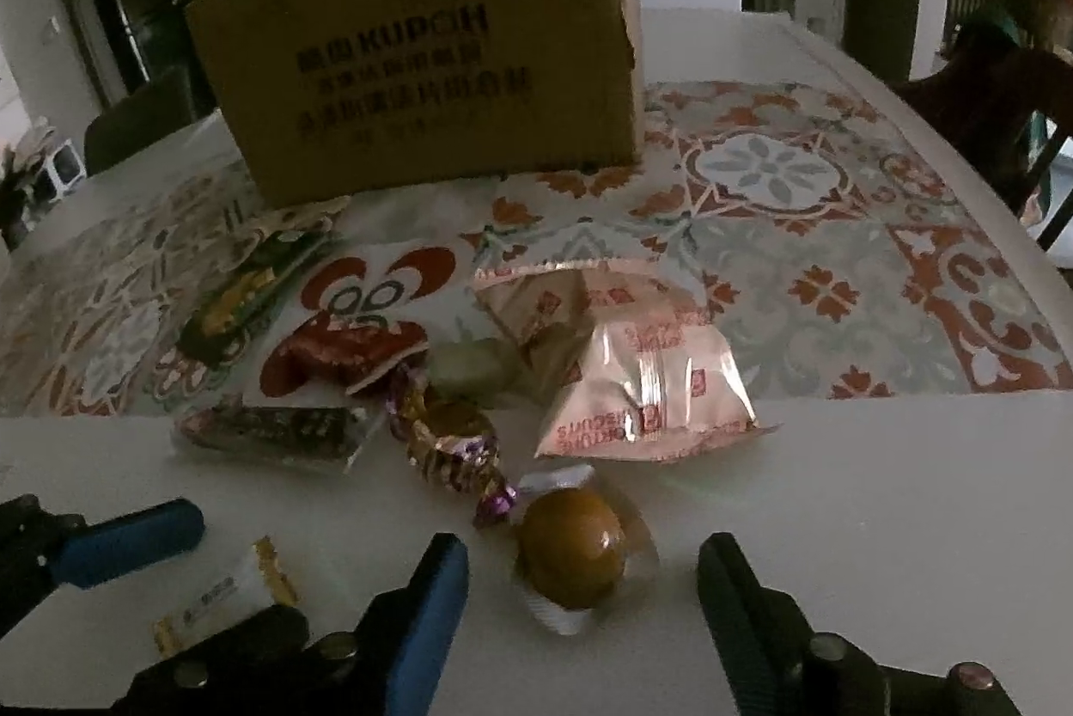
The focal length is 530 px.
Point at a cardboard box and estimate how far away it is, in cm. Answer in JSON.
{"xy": [462, 32], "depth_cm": 18.8}
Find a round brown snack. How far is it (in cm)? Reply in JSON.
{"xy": [567, 532], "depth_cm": 11.6}
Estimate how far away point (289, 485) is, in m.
0.151
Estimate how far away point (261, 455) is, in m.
0.147
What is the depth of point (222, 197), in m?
0.321
